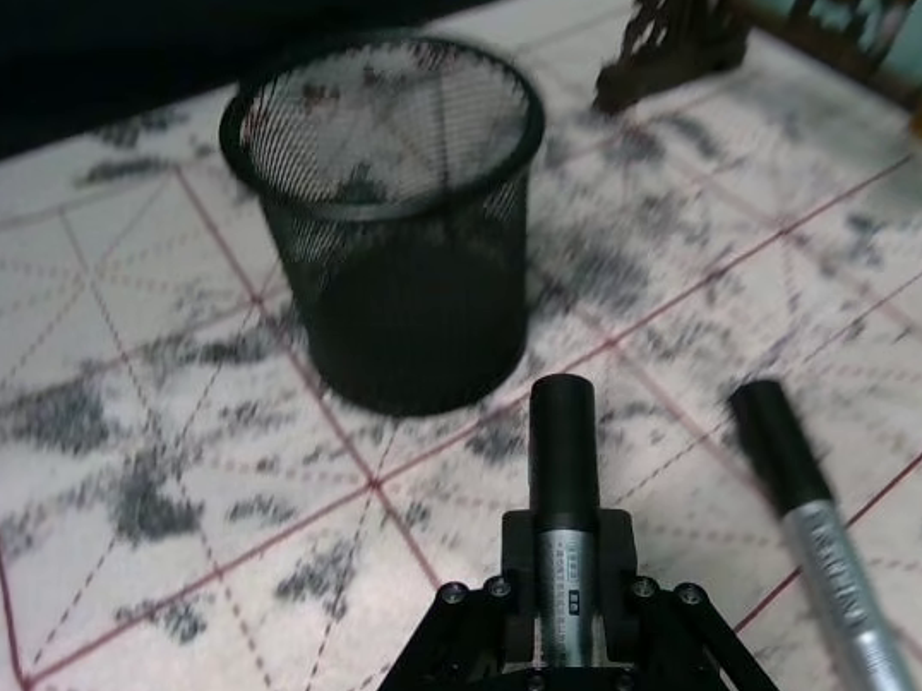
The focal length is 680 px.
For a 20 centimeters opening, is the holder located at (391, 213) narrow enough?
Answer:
Yes
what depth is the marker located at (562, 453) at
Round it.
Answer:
The camera is 17 centimeters from the marker located at (562, 453).
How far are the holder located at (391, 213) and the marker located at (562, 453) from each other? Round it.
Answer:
Around 7 centimeters.
